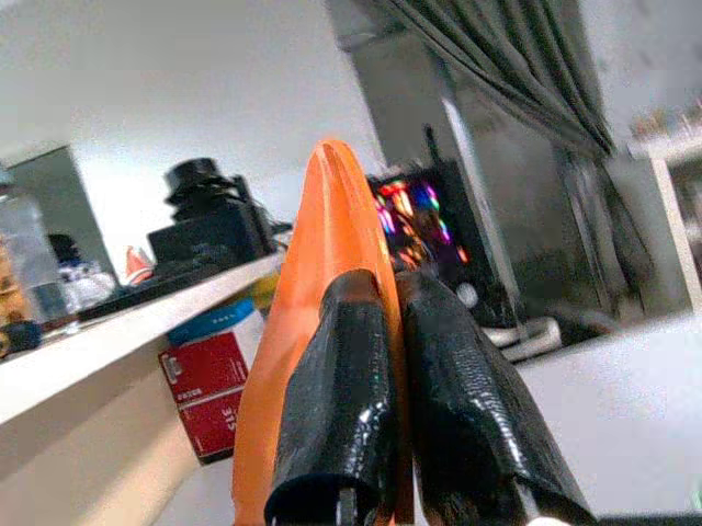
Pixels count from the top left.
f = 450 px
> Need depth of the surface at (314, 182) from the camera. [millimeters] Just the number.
159
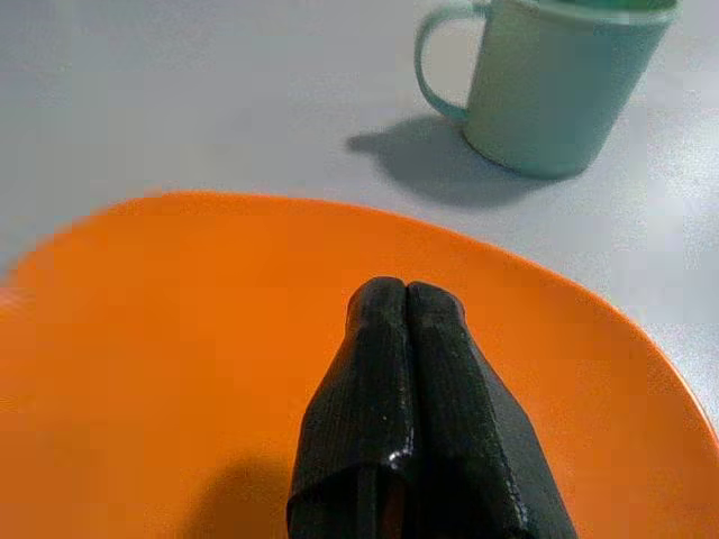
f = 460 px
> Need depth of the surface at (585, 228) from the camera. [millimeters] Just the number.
218
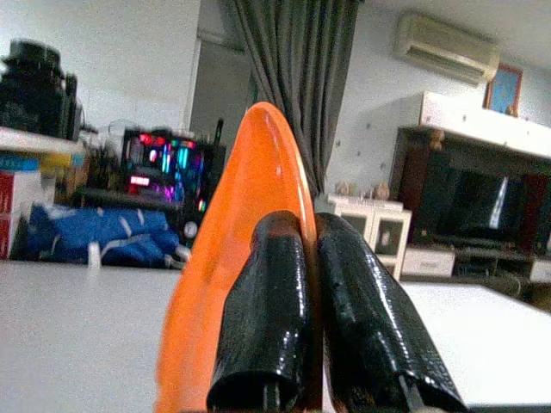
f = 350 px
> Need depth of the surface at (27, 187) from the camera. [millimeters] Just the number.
916
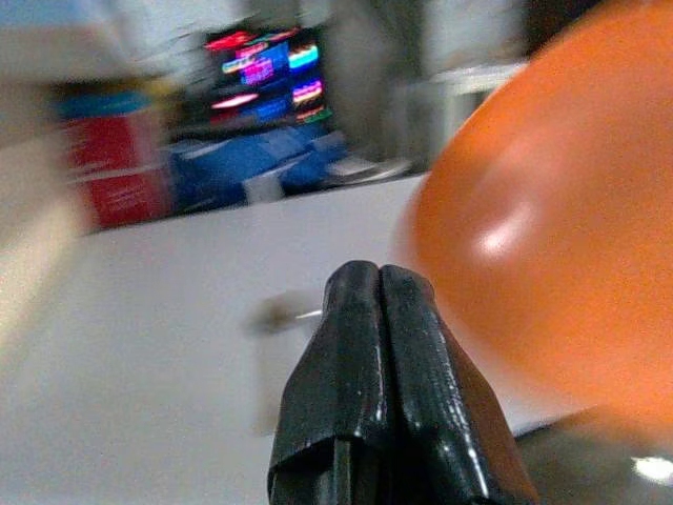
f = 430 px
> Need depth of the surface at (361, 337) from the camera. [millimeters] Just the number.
68
